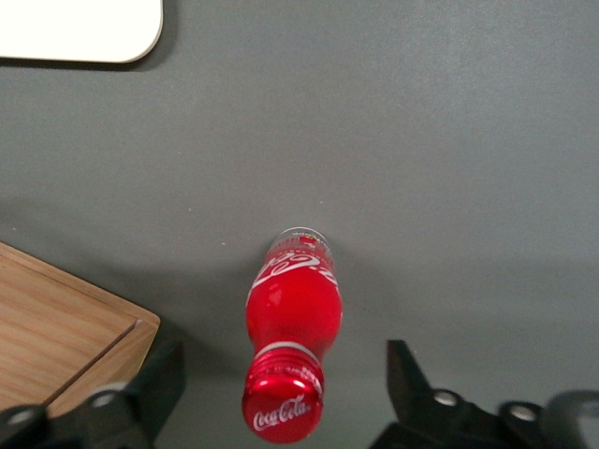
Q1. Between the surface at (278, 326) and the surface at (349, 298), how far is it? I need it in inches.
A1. 6.3 in

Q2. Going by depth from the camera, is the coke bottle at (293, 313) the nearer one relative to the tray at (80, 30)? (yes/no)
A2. yes

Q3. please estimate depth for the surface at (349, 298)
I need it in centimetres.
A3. 30.6 cm

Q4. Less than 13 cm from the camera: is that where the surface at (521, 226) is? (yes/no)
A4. no

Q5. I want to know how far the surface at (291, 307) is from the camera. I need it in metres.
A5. 0.167 m

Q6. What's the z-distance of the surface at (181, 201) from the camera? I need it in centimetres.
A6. 29.1 cm

